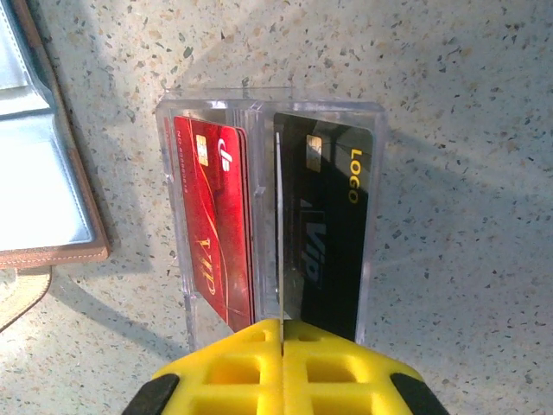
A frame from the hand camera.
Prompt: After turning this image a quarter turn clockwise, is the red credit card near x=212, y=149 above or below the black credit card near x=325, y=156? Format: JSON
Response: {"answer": "above"}

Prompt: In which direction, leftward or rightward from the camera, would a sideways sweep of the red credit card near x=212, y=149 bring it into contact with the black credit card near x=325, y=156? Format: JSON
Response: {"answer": "rightward"}

